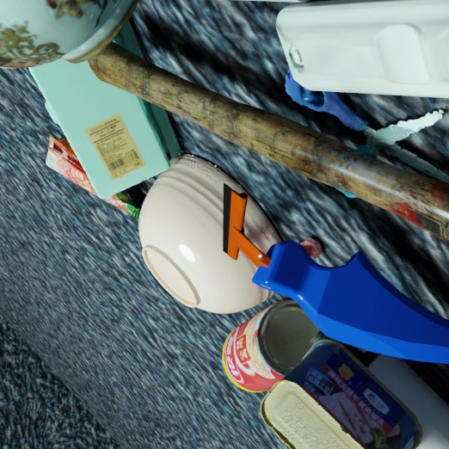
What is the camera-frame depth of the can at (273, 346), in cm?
71.0
